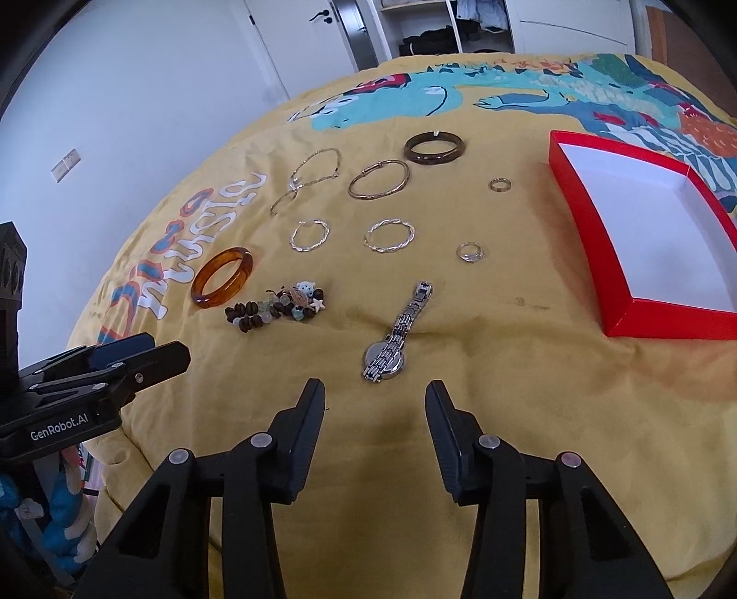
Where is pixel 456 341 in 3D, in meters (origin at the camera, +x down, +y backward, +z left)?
(0.015, -0.155, -0.046)

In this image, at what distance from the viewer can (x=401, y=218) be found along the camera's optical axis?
23.2 cm

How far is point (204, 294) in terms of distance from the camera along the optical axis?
0.25 meters

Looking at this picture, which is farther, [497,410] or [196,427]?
[196,427]

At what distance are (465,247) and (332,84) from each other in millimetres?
1141

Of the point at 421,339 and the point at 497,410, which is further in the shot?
the point at 421,339

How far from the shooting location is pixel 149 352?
11.4 cm

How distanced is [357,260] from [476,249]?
0.09m

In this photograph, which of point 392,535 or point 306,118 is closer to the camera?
point 392,535

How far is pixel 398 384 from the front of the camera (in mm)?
150

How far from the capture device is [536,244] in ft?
0.58

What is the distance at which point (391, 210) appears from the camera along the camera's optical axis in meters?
0.24

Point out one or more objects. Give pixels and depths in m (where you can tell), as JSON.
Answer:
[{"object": "silver watch", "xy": [396, 340], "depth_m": 0.164}, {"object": "red box", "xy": [644, 231]}, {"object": "gold bangle", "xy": [377, 179]}, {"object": "dark bangle", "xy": [435, 148]}, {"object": "door", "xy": [303, 42]}]

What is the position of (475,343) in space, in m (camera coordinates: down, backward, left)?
(0.016, -0.150, -0.055)

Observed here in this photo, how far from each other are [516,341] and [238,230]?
31.1 centimetres

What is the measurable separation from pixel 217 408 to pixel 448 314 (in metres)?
0.17

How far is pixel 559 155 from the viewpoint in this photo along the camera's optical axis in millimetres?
181

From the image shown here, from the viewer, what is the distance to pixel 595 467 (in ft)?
0.30
